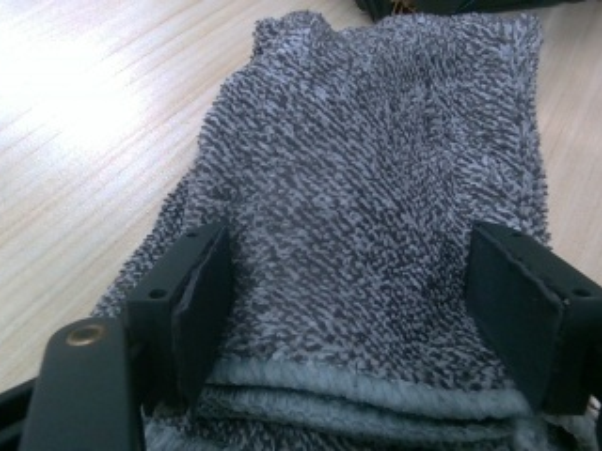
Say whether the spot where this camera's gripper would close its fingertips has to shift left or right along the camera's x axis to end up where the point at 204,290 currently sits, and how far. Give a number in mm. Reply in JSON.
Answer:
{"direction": "left", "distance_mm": 31}

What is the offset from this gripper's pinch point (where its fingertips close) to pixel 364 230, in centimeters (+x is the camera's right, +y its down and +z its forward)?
(0.2, -0.7, -1.9)

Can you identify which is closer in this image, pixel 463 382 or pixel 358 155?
pixel 463 382

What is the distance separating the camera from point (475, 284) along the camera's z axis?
0.091 metres

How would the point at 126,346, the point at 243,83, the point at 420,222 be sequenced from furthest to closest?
1. the point at 243,83
2. the point at 420,222
3. the point at 126,346

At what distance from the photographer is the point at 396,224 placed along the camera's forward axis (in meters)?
0.097

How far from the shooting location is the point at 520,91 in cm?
12.5

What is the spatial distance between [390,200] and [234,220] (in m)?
0.038

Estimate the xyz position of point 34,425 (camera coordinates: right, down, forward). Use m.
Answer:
(-0.031, 0.024, 0.049)

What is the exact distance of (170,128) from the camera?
15.8cm

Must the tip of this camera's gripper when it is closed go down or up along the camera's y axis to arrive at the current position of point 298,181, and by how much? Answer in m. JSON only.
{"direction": "up", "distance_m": 0.018}

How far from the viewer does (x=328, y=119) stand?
0.112m

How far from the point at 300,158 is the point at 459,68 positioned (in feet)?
0.236

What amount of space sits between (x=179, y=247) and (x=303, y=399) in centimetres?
4.0

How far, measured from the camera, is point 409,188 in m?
0.103

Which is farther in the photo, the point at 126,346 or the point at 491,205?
the point at 491,205

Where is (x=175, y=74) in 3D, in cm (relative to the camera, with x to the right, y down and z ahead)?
(-5.4, -6.5, 17.7)

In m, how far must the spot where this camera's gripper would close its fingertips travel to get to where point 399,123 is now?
0.042

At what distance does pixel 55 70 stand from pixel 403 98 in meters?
0.153

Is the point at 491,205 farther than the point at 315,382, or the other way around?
the point at 491,205

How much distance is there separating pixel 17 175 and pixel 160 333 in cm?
11.8

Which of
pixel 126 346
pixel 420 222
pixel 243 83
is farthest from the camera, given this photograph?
pixel 243 83

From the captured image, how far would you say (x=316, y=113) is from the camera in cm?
11.3

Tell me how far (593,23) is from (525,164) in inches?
5.36

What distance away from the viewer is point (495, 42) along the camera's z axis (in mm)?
136

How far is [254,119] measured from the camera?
11.3cm

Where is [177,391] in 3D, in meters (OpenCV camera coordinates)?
(-0.020, 0.028, 0.068)
